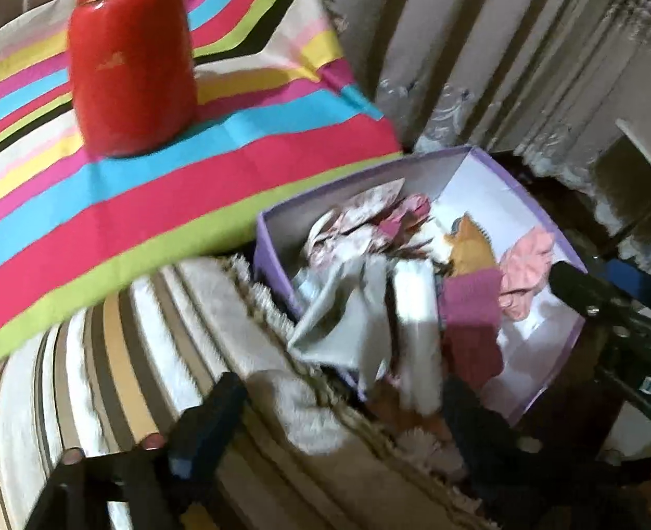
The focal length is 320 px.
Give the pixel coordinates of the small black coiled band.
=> This photo doesn't show any small black coiled band.
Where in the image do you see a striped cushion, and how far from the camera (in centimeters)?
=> 87,373, 12.1cm
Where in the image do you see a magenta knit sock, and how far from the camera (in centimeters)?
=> 471,326, 26.8cm
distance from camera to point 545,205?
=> approximately 150.9cm
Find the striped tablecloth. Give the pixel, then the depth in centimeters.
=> 87,181, 23.8cm
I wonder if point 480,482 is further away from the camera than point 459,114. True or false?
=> false
